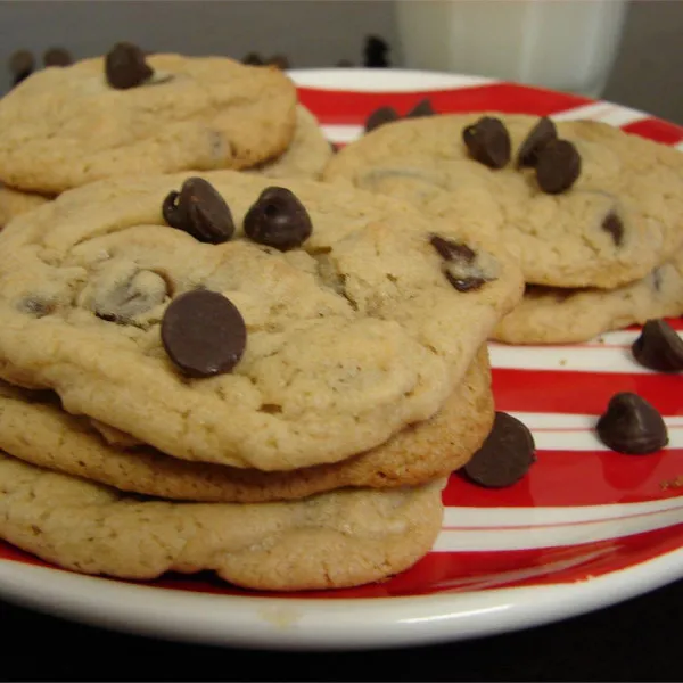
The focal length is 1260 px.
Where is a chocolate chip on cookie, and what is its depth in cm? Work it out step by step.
Pixel: (204, 334)
Opposite edges: (180, 295), (228, 371)
Size in pixels = sqrt((228 - 180)^2 + (371 - 295)^2) = 90 px
True size: about 1.1 cm
Depth = focal length * true size / size in pixels = 1260 * 1.1 / 90 = 15.4 cm
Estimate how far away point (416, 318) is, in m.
0.164
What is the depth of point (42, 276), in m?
0.169
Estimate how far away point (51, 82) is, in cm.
21.6
